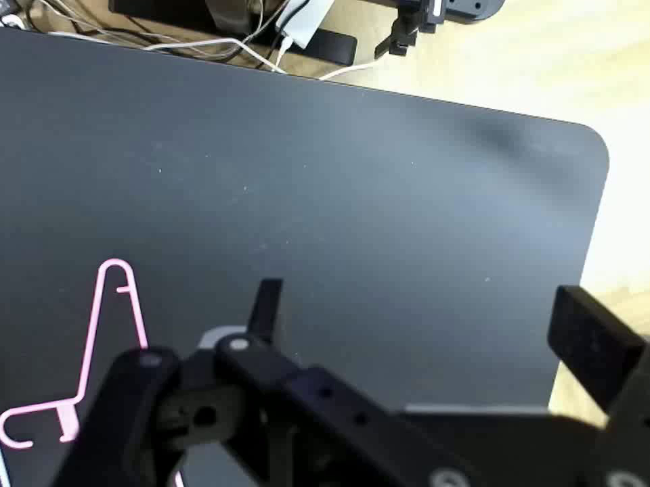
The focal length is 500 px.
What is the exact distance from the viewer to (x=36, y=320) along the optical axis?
1.960 ft

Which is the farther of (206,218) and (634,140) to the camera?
(634,140)

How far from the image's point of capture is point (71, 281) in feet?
1.941

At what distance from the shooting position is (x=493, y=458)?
0.085 metres

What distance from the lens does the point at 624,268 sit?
5.458ft

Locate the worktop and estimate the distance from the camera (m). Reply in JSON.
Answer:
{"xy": [392, 203], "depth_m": 0.618}

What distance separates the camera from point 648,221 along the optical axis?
163.8cm

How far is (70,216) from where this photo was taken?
0.576 m

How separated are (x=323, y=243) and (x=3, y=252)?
0.372 meters

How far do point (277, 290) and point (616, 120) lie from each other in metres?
1.734

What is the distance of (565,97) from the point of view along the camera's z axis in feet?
4.996

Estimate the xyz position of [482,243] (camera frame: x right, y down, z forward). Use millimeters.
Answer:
(203, 0, 642)

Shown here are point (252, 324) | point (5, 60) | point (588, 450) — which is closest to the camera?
point (588, 450)

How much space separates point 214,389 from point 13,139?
56.3cm

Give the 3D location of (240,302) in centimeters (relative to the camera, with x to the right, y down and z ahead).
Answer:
(-10.6, 7.4, 62.3)

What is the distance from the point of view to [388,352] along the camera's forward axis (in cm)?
66.2

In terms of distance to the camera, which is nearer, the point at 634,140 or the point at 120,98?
the point at 120,98

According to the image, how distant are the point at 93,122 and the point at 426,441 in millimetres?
578
